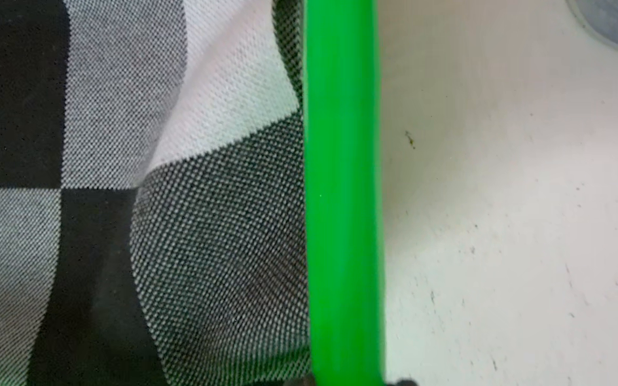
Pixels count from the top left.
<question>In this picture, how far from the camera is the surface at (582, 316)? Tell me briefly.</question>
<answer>About 0.156 meters.</answer>
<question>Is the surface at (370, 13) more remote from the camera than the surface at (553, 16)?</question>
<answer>no</answer>
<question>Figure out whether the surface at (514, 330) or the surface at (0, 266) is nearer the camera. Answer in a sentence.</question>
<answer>The surface at (514, 330) is closer to the camera.</answer>
